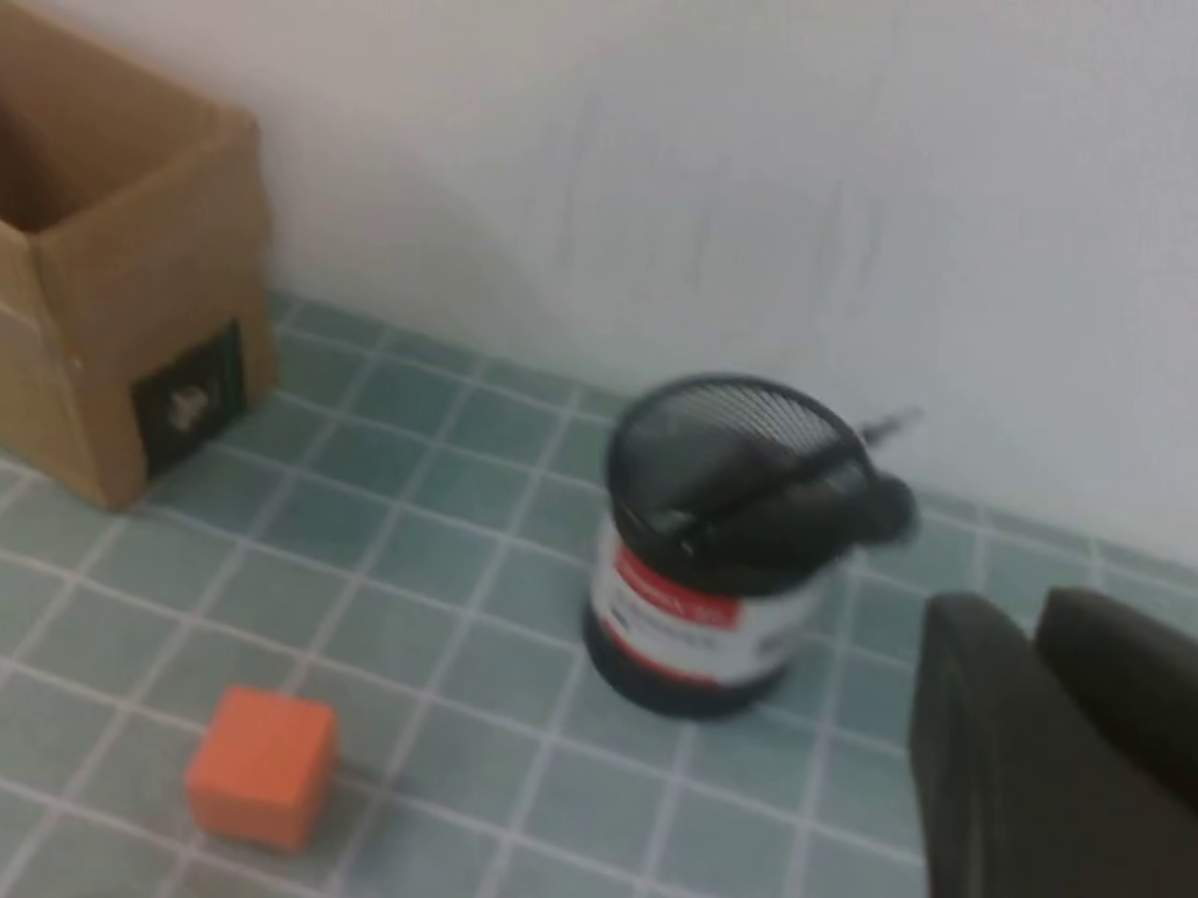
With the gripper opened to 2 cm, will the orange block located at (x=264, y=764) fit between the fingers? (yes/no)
No
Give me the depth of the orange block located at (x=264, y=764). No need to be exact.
36 cm
